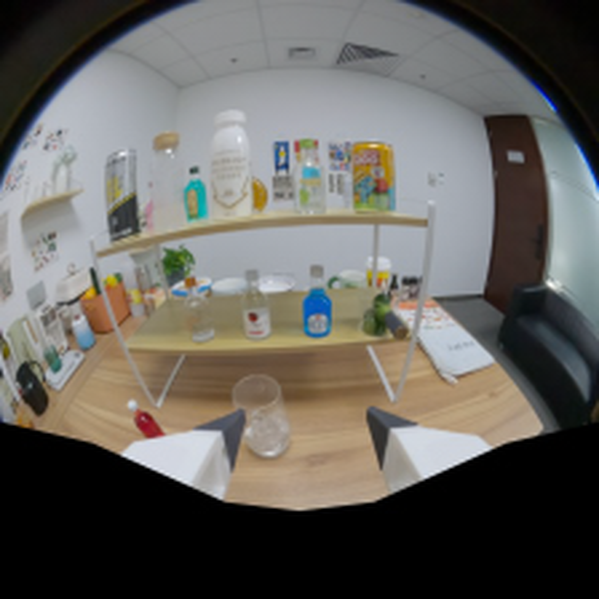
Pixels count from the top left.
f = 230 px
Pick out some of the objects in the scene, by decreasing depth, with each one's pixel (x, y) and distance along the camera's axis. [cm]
white book: [453, 351], 47.5 cm
two-tier shelf rack: [164, 330], 36.3 cm
small teal bottle: [196, 204], 34.7 cm
small teal bottle: [316, 308], 31.3 cm
clear glass bottle: [255, 308], 30.9 cm
clear glass bottle: [196, 308], 30.7 cm
small red bottle: [145, 423], 27.7 cm
clear drinking glass: [266, 431], 26.3 cm
clear glass bottle: [311, 191], 24.8 cm
black silver can: [129, 196], 24.0 cm
clear glass bottle: [167, 169], 22.9 cm
yellow drink can: [373, 161], 22.7 cm
white bottle: [231, 156], 22.5 cm

